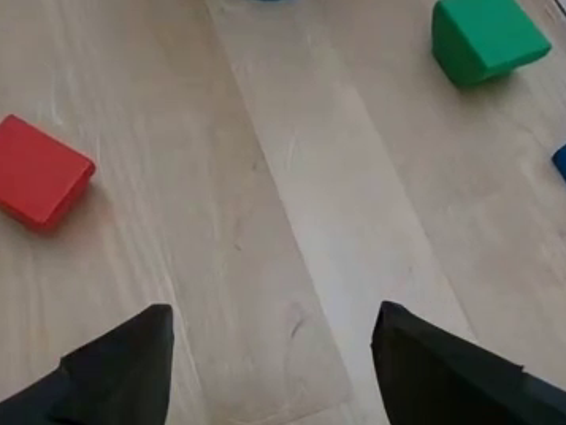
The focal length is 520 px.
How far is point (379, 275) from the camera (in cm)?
18.4
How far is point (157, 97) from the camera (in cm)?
21.5
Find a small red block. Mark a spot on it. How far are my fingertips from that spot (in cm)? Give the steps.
Where the fingertips would meet: pixel (282, 323), depth ~ 10.9 cm
Small red block: pixel (29, 173), depth ~ 17.9 cm
Forward = object depth - fingertip depth = 17.9 - 10.9 = 7.0 cm
Right of the fingertips ~ -8.1 cm
Down from the fingertips ~ -4.0 cm
Straight-line distance = sqrt(forward**2 + right**2 + down**2) = sqrt(7.0**2 + (-8.1)**2 + (-4.0)**2) = 11.4 cm
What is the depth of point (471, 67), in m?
0.203
